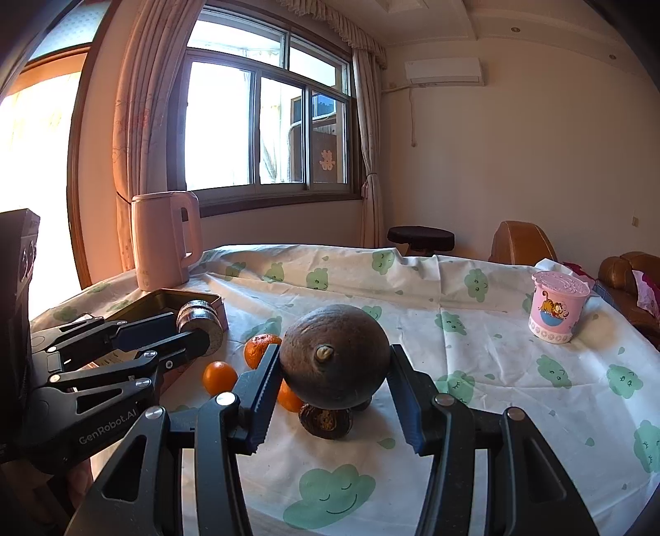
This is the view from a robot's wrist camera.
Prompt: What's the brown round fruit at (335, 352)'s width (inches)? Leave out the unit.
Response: 1.8

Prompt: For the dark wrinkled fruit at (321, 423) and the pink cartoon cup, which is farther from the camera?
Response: pink cartoon cup

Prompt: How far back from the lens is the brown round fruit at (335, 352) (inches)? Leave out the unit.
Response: 3.6

